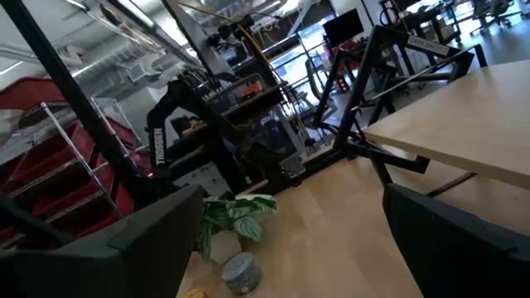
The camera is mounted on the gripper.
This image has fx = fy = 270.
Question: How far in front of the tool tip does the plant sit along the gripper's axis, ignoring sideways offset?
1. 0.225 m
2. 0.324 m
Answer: 2. 0.324 m

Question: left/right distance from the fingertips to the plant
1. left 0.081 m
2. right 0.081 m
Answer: 1. left 0.081 m

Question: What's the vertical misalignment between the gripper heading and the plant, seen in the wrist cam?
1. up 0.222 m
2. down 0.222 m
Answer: 2. down 0.222 m

